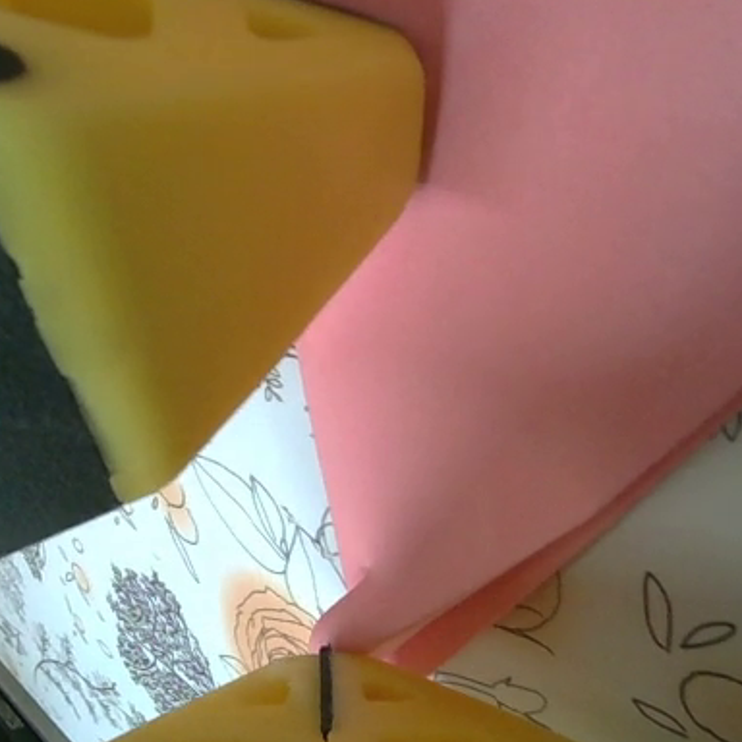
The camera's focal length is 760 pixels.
### Give the horizontal offset in the image from the fingertips to the pink paper at pixel (679, 157).
A: 24 mm right
B: 24 mm left
A: 24 mm right

### The pink paper at pixel (679, 157): how far above or below the gripper axis, as the wrist camera sees it?
A: 65 mm down
B: 65 mm up
B: 65 mm up

### Forward gap along the tool axis between gripper tips and the orange rose at pixel (269, 625)?
A: 300 mm
B: 65 mm
C: 31 mm
D: 140 mm
C: 31 mm

### Sideways adjustment for the orange rose at pixel (269, 625)?
9 mm left

